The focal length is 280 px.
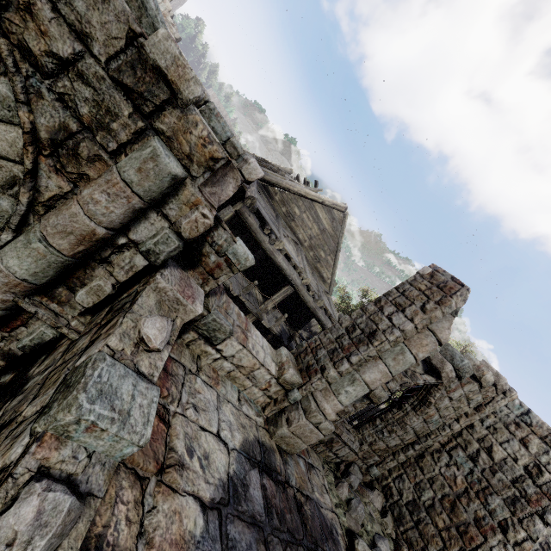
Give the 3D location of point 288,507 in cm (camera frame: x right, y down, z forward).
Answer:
(25, 435, 516)

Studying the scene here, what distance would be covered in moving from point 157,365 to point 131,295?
97 centimetres

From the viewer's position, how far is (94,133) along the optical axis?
2648 millimetres

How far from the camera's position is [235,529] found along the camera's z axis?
3725 millimetres

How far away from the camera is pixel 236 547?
11.7 ft

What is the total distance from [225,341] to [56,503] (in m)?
3.75

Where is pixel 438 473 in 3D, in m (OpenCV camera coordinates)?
(4.98, 6.03, 8.41)

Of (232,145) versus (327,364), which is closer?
(232,145)

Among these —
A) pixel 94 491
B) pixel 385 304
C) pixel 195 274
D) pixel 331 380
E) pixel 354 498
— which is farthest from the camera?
pixel 354 498

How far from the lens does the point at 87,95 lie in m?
2.51

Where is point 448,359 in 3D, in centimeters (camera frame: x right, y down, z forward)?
(494, 239, 785)

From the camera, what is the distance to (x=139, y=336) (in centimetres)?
298

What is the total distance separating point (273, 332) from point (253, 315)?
1666 mm

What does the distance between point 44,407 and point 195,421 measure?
8.08 ft

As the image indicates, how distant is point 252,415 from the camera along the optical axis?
19.8 ft

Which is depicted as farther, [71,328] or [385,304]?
[385,304]

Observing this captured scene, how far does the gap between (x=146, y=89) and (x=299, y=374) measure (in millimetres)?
6043

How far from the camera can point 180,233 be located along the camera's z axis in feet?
10.4

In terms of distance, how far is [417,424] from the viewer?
28.3 feet

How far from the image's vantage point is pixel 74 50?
2352 millimetres

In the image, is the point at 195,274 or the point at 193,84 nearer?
the point at 193,84

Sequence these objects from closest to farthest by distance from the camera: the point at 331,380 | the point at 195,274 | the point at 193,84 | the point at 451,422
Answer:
the point at 193,84 → the point at 195,274 → the point at 331,380 → the point at 451,422

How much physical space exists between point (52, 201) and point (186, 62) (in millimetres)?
1928
